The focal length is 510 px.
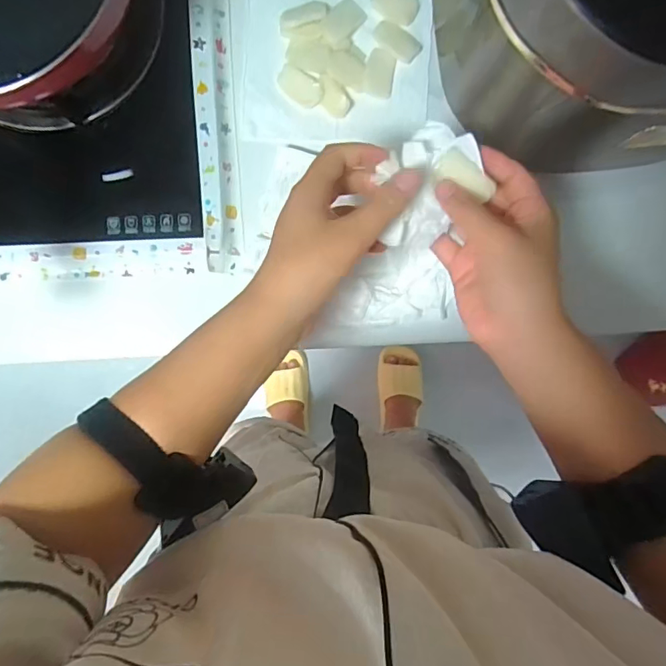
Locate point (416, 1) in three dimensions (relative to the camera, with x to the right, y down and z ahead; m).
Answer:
(0.080, -0.315, 0.482)

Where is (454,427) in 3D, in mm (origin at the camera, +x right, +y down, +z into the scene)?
(300, 234, 1252)

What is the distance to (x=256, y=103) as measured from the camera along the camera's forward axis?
47.8 cm

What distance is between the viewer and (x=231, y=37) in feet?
1.575

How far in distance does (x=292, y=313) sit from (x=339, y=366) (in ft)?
3.393

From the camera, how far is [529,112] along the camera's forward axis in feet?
1.360

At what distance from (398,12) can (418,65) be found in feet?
0.179

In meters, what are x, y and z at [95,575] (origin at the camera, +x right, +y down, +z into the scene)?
(-0.118, 0.120, 0.252)

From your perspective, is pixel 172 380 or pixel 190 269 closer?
pixel 172 380

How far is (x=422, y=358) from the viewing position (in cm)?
127.9

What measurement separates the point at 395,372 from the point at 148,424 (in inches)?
40.90

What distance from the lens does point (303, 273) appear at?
1.008 feet

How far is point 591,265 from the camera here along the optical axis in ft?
1.794

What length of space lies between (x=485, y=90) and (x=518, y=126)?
4.2cm

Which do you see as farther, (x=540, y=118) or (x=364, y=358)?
(x=364, y=358)

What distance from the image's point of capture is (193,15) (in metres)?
0.474

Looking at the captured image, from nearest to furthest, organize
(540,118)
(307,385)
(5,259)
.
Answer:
(540,118)
(5,259)
(307,385)

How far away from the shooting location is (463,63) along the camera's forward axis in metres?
0.419

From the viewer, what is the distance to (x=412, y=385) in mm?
1280

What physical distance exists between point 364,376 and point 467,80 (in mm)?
943

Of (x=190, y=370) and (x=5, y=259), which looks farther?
(x=5, y=259)

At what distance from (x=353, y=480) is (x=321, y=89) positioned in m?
0.354

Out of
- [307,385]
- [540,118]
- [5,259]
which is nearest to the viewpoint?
[540,118]
